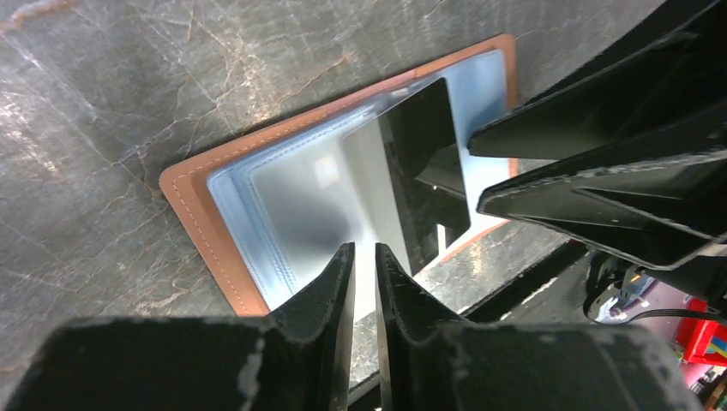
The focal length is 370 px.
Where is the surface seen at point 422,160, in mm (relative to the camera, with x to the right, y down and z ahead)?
(23, -20, 160)

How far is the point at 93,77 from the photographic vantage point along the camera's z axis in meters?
0.097

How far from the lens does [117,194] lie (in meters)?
0.111

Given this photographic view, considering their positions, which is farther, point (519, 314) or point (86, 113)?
point (519, 314)

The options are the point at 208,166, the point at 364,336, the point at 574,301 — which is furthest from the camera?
the point at 574,301

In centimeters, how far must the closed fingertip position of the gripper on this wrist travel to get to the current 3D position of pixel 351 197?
2.3

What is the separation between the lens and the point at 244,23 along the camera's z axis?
111mm

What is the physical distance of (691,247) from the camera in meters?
0.140

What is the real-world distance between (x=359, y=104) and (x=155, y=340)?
0.390ft

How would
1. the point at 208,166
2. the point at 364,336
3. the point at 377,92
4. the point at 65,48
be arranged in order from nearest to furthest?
the point at 65,48
the point at 208,166
the point at 377,92
the point at 364,336

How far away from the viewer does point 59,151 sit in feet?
0.326

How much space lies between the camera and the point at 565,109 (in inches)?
5.94

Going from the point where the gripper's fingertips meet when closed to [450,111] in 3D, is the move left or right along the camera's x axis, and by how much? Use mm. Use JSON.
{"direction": "right", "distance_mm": 37}

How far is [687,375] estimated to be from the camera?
0.668 metres

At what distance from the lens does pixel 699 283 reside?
32.8 centimetres

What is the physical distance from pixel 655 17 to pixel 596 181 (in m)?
0.067

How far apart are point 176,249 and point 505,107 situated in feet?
0.516

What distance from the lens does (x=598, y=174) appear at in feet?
0.421

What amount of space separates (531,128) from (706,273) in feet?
0.970

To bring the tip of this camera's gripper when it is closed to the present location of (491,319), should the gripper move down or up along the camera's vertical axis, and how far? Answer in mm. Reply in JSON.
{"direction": "down", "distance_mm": 66}

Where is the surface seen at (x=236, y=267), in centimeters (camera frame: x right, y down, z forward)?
(-4.9, 2.2, 13.5)

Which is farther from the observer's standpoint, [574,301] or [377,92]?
[574,301]

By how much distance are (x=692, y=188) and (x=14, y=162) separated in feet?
0.691

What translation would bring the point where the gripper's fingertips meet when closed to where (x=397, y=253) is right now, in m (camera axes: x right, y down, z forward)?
(0.015, 0.003, 0.022)

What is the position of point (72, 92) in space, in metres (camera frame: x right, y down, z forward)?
(-0.078, -0.030, 0.096)

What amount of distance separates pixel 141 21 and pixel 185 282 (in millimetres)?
85

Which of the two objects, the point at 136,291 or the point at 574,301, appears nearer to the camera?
the point at 136,291
